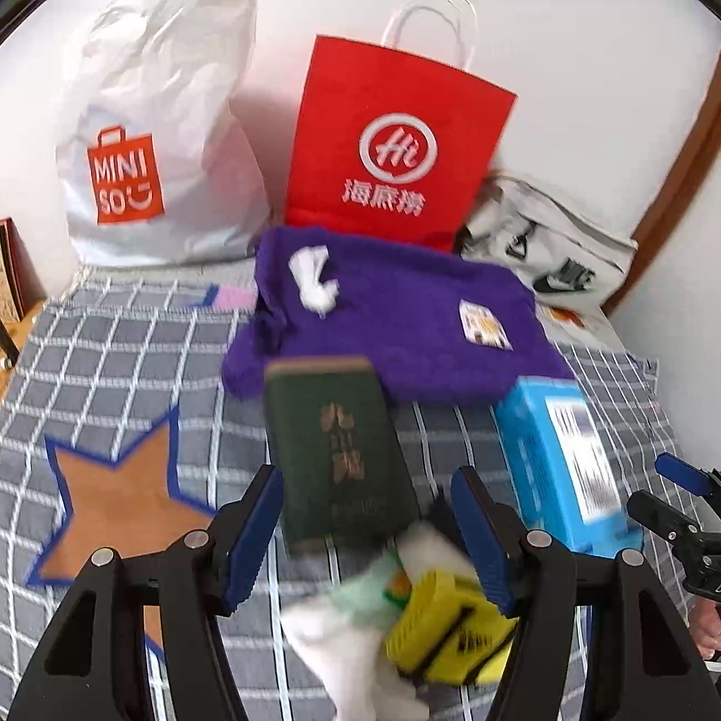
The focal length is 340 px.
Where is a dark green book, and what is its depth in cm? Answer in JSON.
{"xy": [340, 450], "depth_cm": 19.9}
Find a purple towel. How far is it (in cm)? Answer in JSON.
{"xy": [401, 328], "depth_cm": 36.1}
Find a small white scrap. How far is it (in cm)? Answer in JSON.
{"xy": [315, 280], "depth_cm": 33.4}
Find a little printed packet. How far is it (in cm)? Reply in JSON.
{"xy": [484, 328], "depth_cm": 39.6}
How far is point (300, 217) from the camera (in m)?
0.380
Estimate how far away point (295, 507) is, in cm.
17.4
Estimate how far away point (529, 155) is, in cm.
41.8
